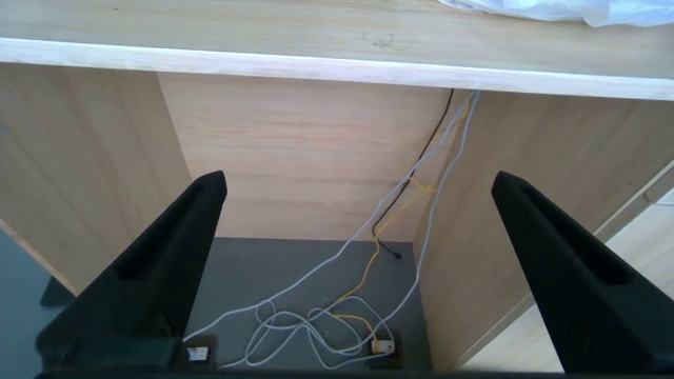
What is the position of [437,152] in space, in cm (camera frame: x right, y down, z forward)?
(27.3, -12.1, 96.9)

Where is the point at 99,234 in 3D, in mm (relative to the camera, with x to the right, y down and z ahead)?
(-426, 67, 635)

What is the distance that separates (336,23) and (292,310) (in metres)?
0.98

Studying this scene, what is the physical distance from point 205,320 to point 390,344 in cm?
57.1

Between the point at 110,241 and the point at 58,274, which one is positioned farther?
the point at 110,241

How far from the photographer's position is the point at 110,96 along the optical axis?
65.0 cm

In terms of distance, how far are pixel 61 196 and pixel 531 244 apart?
0.65 metres

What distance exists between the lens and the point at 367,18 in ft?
1.09

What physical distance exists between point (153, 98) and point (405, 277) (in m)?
0.93

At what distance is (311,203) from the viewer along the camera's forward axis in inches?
45.31

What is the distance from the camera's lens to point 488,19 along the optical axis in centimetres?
33.0

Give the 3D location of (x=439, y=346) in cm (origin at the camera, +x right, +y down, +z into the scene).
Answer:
(29.3, 43.1, 101.9)

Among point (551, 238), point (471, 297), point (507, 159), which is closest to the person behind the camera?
point (551, 238)

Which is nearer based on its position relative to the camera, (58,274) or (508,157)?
(58,274)

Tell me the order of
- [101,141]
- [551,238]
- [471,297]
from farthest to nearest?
[471,297]
[101,141]
[551,238]

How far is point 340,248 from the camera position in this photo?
4.189ft

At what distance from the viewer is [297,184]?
1.09 metres

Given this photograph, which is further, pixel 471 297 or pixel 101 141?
pixel 471 297

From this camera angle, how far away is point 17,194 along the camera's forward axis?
465 mm

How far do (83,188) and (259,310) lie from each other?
26.77 inches

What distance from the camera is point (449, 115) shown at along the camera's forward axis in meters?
0.89

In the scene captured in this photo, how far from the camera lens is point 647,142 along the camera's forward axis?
16.49 inches

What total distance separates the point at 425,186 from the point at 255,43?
2.906ft
